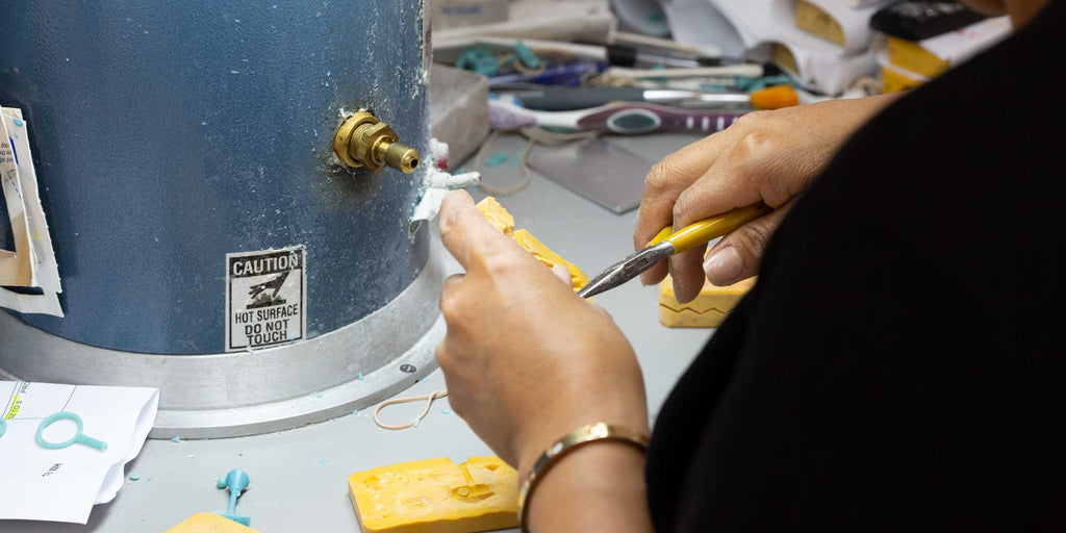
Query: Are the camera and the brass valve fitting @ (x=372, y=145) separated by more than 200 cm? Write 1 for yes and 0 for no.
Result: 0
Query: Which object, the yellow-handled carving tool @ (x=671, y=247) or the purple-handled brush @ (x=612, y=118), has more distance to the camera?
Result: The purple-handled brush
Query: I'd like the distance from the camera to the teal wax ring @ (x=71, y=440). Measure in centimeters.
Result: 75.1 cm
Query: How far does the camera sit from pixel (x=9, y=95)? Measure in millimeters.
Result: 721 mm
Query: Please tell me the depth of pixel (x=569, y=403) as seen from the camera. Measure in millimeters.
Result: 603 mm
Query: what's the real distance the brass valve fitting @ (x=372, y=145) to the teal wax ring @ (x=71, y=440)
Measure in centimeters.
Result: 21.9 cm
